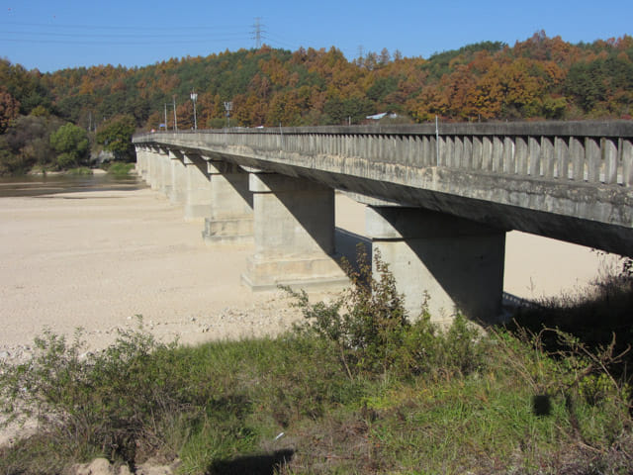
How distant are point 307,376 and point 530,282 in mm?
12511

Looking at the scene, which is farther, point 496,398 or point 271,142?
point 271,142

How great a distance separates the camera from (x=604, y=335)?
29.5 ft

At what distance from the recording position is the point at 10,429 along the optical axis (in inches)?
333

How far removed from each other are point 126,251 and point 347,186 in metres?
16.1

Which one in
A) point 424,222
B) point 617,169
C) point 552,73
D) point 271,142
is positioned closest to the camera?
point 617,169

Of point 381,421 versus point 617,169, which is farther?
point 381,421

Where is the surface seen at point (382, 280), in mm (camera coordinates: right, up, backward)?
(1016, -664, -8906)

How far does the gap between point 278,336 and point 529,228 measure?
21.4 feet

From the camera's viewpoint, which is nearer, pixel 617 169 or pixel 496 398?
pixel 617 169

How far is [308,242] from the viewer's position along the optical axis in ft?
62.9

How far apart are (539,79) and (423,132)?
37.5 meters

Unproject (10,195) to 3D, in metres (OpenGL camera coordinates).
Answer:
(-29.49, 4.05, -55.56)

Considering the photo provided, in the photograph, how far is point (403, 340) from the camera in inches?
322

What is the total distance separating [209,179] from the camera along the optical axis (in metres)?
36.5

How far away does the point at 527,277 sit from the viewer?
19.0 metres

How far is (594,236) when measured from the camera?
6.02m

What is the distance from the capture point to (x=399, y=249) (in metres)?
11.1

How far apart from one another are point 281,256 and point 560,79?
3457 cm

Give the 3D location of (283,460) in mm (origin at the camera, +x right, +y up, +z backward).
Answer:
(-355, -2393, -6188)

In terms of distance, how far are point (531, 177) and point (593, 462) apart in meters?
3.05

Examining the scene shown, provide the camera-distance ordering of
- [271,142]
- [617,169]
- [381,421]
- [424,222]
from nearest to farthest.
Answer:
[617,169] → [381,421] → [424,222] → [271,142]

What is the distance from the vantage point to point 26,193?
5769 cm
